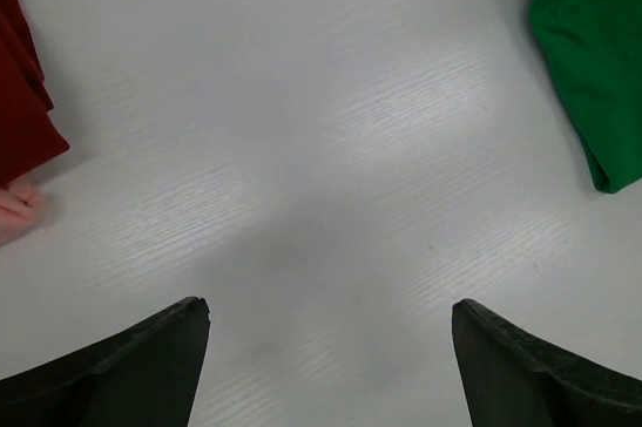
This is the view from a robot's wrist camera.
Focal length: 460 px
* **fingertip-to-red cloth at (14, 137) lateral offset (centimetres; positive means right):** -15.3
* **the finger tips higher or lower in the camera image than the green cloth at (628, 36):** lower
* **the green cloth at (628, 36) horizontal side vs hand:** right
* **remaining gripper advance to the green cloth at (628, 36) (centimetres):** 23.6
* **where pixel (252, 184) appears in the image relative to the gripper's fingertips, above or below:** above
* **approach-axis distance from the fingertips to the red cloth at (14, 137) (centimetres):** 10.0
